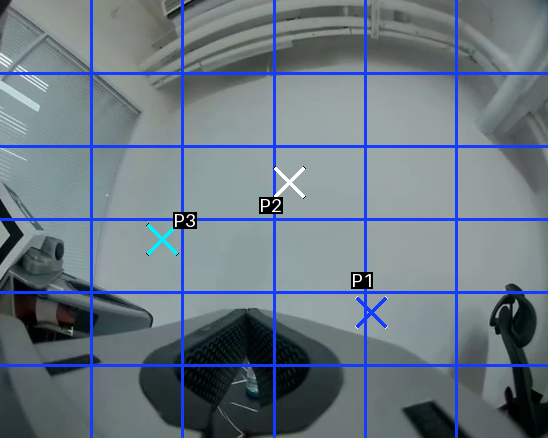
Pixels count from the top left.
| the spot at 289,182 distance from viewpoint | 0.89 meters |
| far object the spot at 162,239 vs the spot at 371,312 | the spot at 162,239 |
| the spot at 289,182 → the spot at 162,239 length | 0.86 meters |
